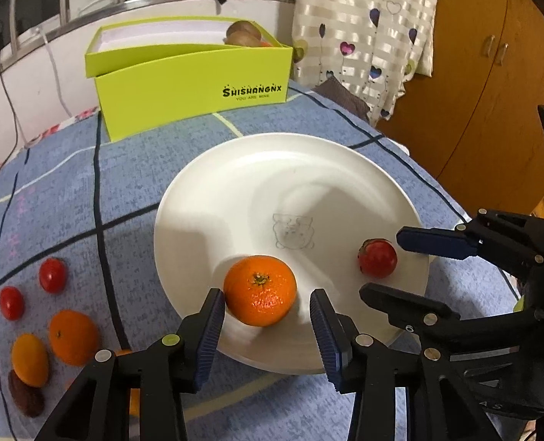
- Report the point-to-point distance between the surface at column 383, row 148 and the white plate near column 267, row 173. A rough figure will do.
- 176 mm
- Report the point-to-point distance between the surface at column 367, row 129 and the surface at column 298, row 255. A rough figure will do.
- 239 mm
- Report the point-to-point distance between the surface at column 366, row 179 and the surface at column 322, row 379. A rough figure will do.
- 164 mm
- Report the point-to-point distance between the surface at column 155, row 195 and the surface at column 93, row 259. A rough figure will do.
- 78 mm
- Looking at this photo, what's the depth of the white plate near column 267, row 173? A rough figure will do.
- 201 mm
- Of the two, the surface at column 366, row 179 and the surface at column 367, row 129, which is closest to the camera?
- The surface at column 366, row 179
